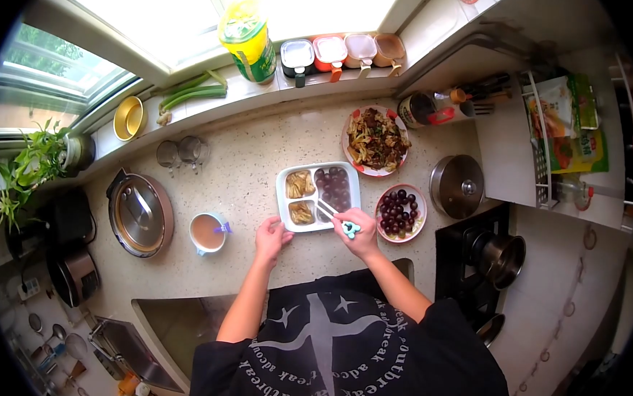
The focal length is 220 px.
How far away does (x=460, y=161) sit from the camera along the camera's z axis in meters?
0.615

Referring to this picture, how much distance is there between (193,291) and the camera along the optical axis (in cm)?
66.0

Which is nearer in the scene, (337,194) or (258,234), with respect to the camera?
(258,234)

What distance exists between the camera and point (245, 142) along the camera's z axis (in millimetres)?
617

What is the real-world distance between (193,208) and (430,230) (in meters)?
0.791

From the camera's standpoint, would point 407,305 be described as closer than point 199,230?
Yes

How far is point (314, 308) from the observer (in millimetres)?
413

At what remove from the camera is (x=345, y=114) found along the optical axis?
63.0 centimetres

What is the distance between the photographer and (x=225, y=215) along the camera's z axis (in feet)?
2.103

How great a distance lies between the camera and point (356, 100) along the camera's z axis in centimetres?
61.4

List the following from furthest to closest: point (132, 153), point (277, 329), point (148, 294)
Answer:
point (148, 294) > point (132, 153) > point (277, 329)

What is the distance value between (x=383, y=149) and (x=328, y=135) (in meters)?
0.165

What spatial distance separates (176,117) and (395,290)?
2.179 feet

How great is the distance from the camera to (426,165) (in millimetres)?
671

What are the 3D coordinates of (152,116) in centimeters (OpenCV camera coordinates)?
(-43.2, -21.1, 44.2)

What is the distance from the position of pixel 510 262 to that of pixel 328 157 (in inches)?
33.80

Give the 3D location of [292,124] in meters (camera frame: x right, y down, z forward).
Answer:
(-0.069, -0.210, 0.617)

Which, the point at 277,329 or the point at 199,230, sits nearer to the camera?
the point at 277,329

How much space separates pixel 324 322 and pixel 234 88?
534 millimetres

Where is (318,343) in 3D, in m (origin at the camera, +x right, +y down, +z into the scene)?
(0.003, 0.224, 0.291)

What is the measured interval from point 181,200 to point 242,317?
42.6cm

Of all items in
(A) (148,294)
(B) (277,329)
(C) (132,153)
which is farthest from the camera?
(A) (148,294)

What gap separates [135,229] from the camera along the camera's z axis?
582 millimetres
